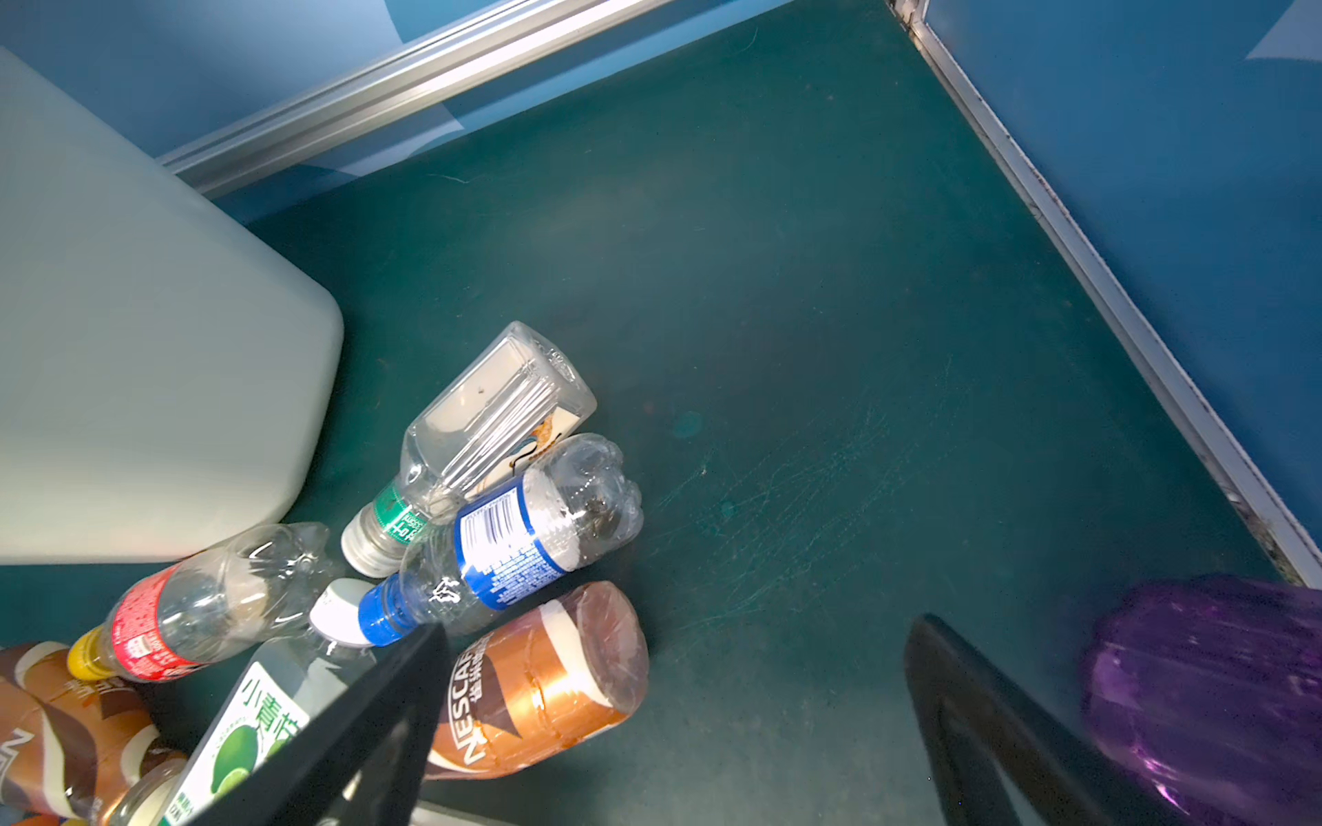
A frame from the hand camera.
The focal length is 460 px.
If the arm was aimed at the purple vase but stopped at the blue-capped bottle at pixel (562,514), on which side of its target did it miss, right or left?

Left

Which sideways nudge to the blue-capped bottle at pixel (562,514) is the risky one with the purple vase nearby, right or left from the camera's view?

Right

